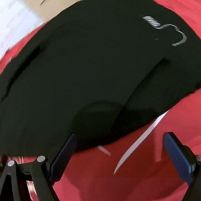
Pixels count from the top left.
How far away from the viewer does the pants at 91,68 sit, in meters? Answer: about 0.128 meters
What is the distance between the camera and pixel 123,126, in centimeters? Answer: about 10.0 centimeters
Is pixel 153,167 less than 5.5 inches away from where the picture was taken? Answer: yes
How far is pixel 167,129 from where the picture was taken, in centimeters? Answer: about 8.4 centimeters
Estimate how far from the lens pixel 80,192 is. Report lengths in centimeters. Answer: about 10.4 centimeters
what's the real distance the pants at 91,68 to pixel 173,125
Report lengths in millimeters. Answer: about 101 millimeters
